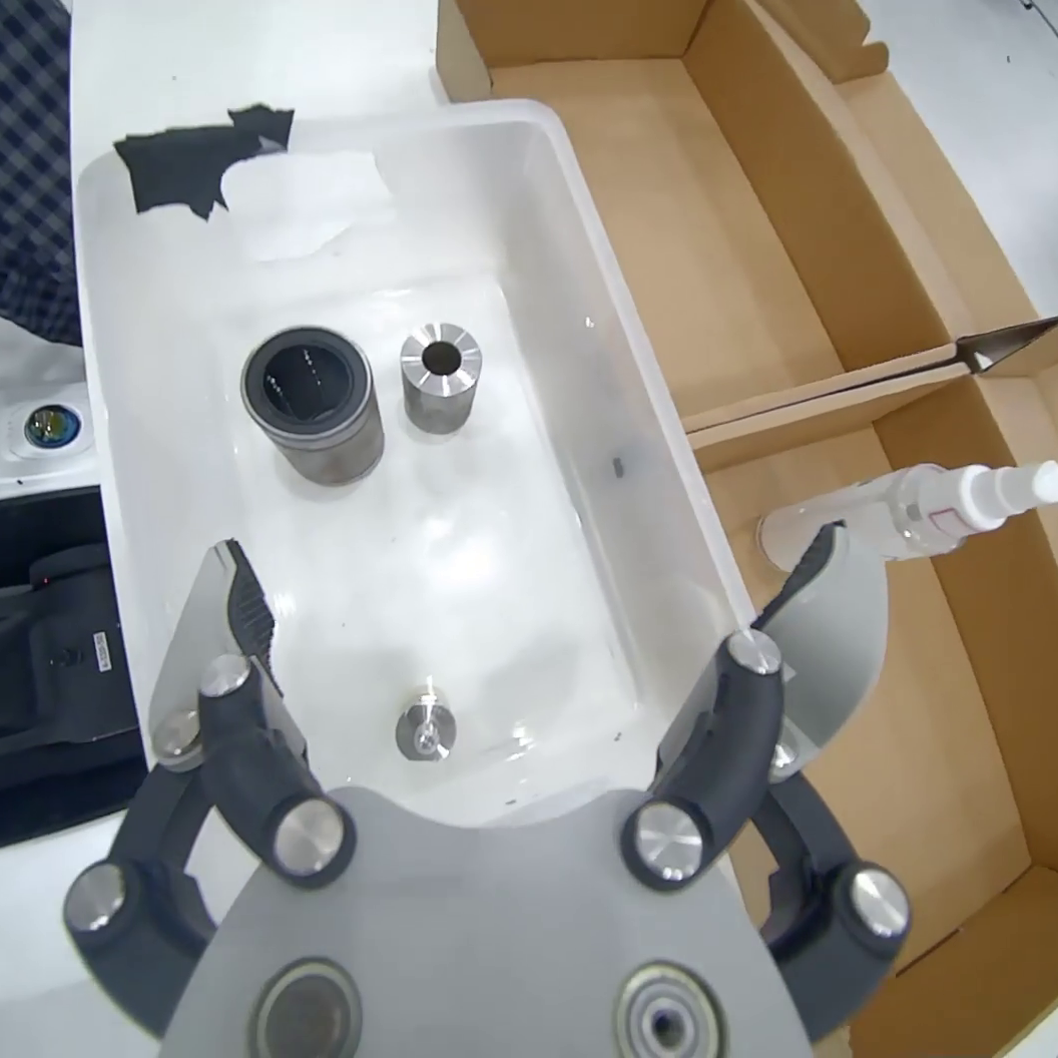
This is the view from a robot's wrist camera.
For a 1 cm opening, is the metal stud narrow enough? No.
What distance is the metal stud from the camera at? 23.1 cm.
